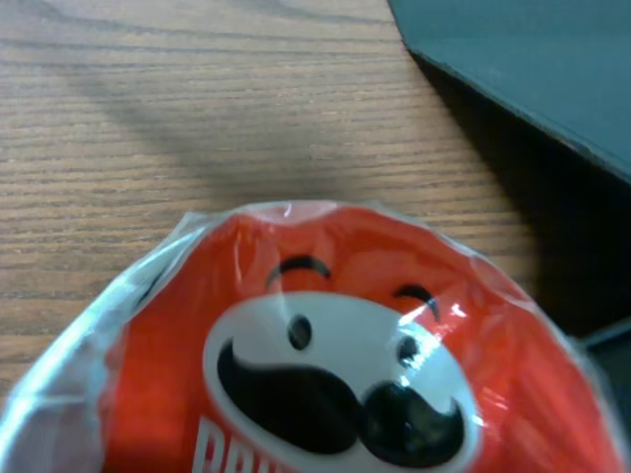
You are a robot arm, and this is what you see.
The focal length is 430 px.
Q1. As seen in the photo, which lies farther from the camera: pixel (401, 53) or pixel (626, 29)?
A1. Pixel (626, 29)

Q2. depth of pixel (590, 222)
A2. 191 millimeters

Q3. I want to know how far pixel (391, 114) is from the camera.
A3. 208 millimeters

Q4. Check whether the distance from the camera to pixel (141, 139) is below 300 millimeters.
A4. Yes

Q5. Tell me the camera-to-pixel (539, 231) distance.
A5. 186 millimeters

